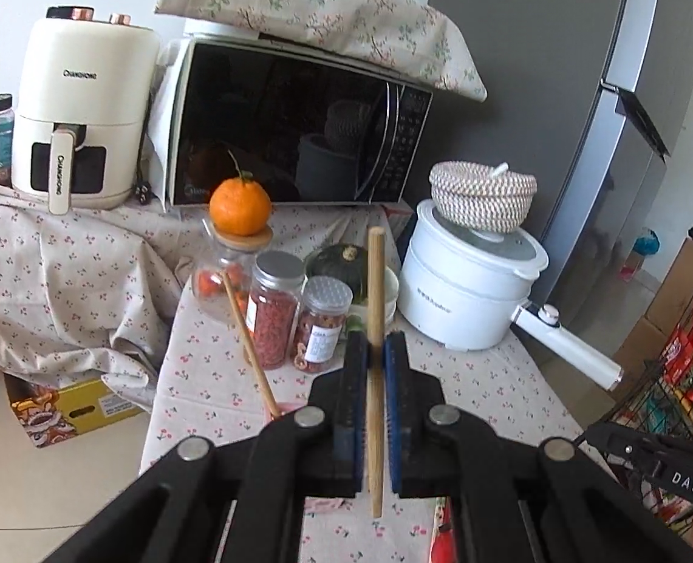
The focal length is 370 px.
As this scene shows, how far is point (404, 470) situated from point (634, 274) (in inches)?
112.25

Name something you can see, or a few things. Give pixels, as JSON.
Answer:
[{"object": "wooden chopstick", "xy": [375, 293]}]

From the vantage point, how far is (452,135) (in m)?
0.81

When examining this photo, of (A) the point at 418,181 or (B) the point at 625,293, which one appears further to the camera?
(B) the point at 625,293

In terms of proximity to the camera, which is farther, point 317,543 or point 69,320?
point 69,320

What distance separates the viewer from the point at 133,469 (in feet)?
1.80

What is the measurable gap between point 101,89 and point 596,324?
6.176ft

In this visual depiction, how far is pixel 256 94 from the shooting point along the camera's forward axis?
0.47 m

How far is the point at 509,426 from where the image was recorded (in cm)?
46.7

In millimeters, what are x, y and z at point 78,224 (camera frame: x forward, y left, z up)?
(446, 401, 74)

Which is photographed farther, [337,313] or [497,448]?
[337,313]

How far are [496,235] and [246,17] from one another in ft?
1.58

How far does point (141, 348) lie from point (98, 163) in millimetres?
323

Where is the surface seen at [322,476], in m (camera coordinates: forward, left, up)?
(0.070, 0.005, -0.040)

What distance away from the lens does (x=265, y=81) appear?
0.46 metres

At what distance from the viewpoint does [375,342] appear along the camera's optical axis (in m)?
0.13

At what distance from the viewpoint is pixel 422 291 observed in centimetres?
56.6

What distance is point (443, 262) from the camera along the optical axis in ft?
1.73
